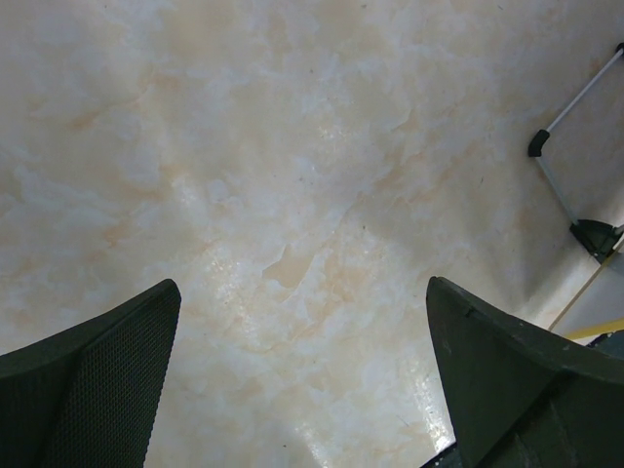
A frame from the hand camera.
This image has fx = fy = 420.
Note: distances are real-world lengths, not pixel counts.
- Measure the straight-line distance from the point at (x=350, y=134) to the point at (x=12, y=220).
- The distance is about 9.1 inches.
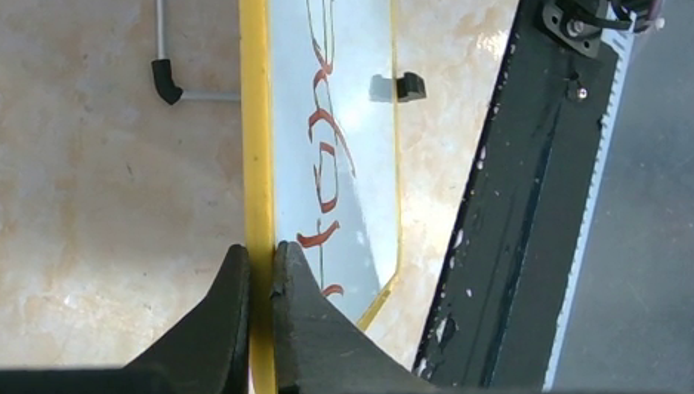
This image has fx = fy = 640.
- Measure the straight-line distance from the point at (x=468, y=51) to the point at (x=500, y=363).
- The distance is about 9.1 inches.
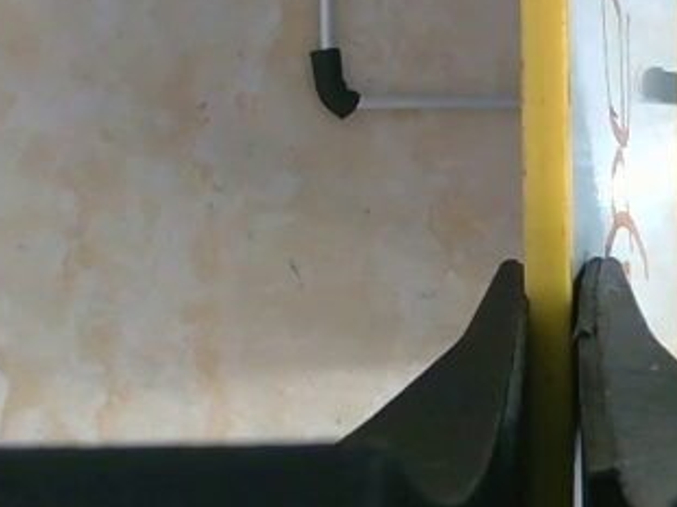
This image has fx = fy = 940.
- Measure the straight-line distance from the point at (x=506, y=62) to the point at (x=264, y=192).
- The distance is about 4.3 inches.
